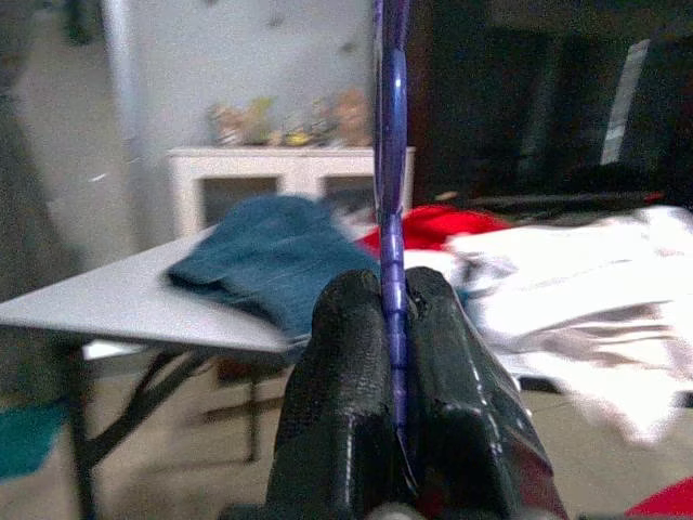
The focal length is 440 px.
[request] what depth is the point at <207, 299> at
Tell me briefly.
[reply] Its depth is about 21.0 inches.
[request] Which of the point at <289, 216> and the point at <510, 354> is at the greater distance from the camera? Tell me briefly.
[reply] Farther: the point at <289, 216>
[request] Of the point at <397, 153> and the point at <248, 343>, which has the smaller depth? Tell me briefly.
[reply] The point at <397, 153>, by the look of it.
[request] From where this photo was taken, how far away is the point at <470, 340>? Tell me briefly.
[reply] The camera is 2.8 inches from the point at <470, 340>.
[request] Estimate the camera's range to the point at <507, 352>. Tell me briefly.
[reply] Around 16.4 inches.
